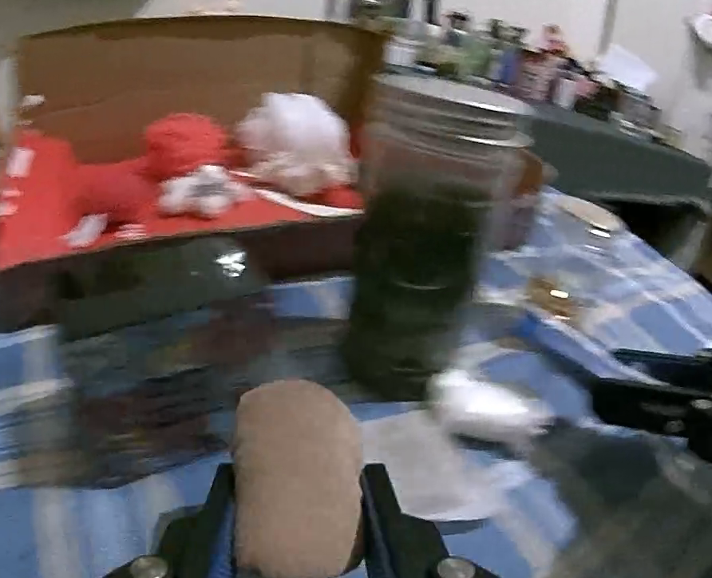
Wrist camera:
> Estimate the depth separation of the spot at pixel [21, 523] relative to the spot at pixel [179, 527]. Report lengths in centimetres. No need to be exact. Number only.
3
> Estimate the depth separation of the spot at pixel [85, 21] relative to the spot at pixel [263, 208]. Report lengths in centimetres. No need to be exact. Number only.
62
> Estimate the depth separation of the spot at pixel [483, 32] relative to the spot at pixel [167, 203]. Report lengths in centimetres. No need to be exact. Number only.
118
